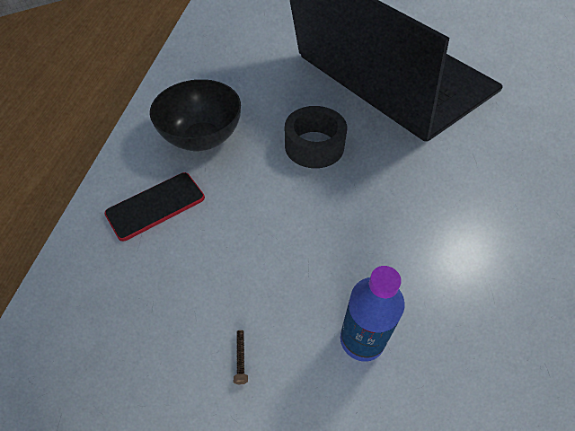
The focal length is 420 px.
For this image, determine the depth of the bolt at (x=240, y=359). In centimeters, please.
About 53 centimeters.

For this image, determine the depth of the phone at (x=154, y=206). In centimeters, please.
About 68 centimeters.

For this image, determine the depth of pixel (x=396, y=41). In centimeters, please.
About 65 centimeters.

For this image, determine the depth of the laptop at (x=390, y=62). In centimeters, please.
About 70 centimeters.

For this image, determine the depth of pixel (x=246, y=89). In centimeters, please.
About 87 centimeters.

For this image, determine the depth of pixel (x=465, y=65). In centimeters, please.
About 89 centimeters.

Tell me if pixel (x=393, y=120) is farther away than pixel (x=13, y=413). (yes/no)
yes

